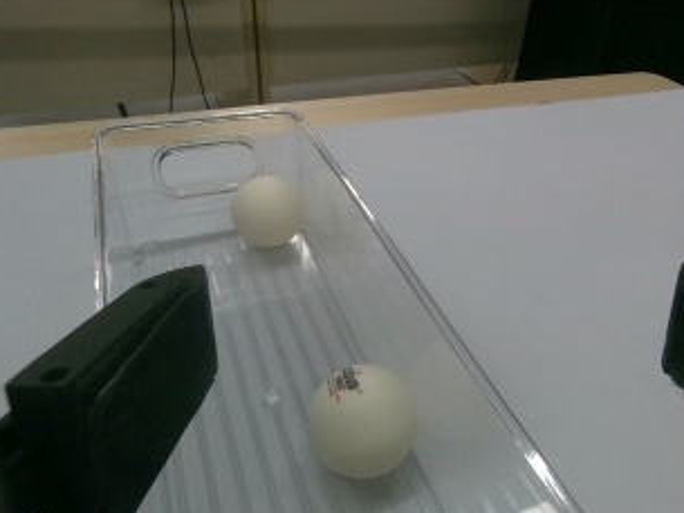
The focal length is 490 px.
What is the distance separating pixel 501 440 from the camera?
20.3cm

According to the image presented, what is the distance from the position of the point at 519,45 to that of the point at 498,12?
165 millimetres

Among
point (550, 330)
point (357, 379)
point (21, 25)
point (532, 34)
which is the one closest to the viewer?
point (357, 379)

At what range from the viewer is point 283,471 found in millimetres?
195

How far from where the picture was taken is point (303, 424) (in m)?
0.210

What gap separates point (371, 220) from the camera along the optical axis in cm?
20.2

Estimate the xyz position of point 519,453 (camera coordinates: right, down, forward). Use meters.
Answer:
(0.075, 0.083, 0.198)

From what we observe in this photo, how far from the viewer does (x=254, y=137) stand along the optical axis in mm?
273

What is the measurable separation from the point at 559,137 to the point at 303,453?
0.361m

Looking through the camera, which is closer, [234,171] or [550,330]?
[550,330]

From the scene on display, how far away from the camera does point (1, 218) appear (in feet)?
1.011

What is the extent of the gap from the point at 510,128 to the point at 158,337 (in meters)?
0.419

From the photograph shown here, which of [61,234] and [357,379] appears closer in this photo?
[357,379]

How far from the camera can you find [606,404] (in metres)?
0.217

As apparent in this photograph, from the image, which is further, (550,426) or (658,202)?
(658,202)

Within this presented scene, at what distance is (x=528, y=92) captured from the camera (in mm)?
552

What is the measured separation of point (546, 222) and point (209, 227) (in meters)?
0.221

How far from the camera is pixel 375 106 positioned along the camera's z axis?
50.3 cm

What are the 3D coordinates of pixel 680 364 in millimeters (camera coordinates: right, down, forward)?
(59, 19, 79)

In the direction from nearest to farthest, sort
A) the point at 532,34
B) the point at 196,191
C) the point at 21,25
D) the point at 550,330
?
the point at 550,330
the point at 196,191
the point at 21,25
the point at 532,34

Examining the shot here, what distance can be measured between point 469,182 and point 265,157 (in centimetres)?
15.8

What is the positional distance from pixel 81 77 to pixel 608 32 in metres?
1.339

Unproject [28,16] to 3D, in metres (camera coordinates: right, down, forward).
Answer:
(-0.738, -0.569, 1.222)
